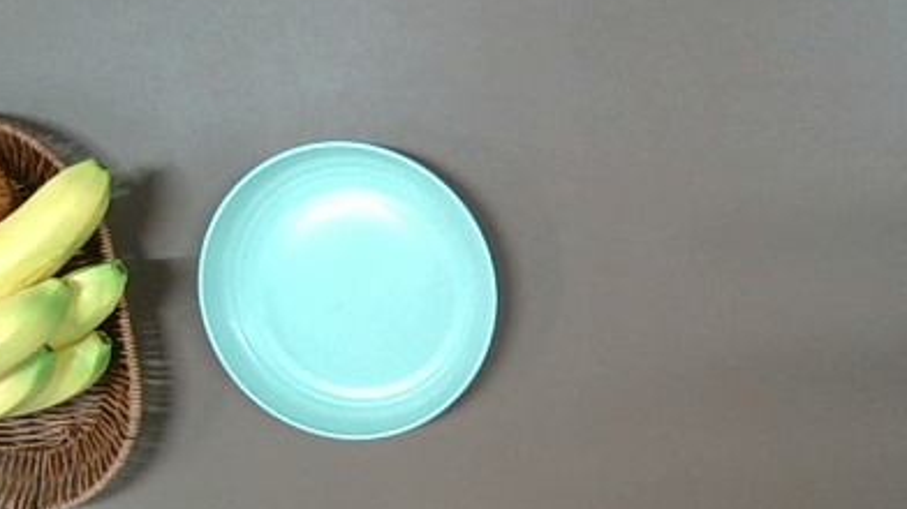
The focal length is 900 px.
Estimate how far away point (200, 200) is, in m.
0.60
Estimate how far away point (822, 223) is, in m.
0.59
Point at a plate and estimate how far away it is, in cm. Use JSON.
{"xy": [348, 285], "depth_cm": 60.9}
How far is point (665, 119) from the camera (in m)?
0.58
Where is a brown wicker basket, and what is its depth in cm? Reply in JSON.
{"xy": [33, 466], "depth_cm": 64.0}
